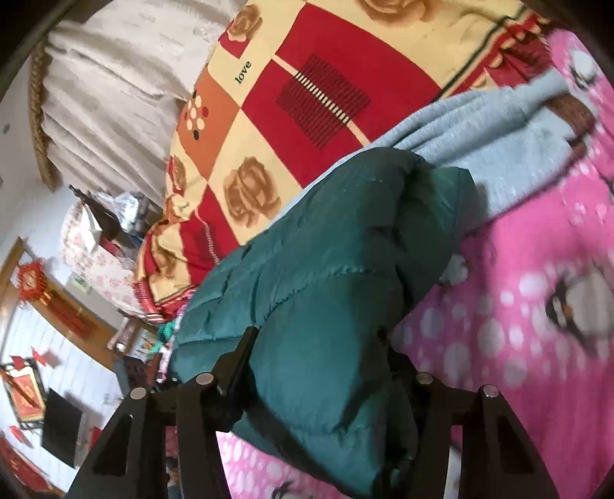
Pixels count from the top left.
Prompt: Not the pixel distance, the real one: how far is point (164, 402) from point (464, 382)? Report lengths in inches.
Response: Just about 5.4 inches.

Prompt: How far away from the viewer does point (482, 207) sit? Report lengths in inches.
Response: Depth: 5.8 inches.

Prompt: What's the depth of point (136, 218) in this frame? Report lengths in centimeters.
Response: It's roughly 110.5 centimeters from the lens.

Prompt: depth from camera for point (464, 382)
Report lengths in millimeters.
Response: Roughly 95 millimeters.

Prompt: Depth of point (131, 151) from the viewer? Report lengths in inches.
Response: 34.5 inches from the camera.

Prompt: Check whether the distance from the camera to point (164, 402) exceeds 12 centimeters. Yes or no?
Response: no

